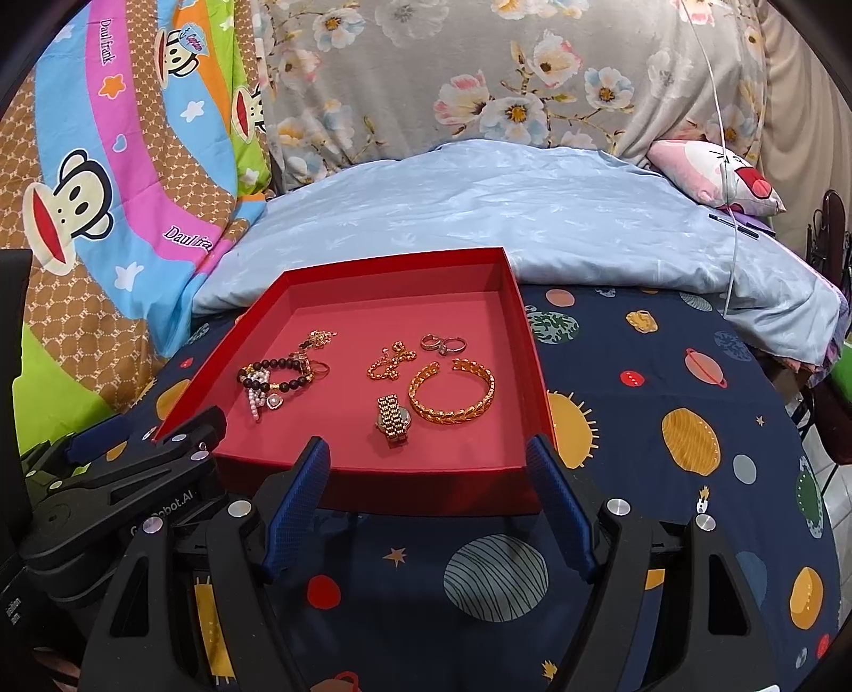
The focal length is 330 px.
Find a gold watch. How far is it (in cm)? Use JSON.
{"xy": [393, 421], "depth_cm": 19.7}
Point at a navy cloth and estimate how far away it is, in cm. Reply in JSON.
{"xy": [665, 427], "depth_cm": 17.8}
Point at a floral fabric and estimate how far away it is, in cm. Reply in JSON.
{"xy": [480, 79], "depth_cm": 71.6}
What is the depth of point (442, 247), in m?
0.359
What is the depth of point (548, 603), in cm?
11.4
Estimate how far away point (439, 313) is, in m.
0.312
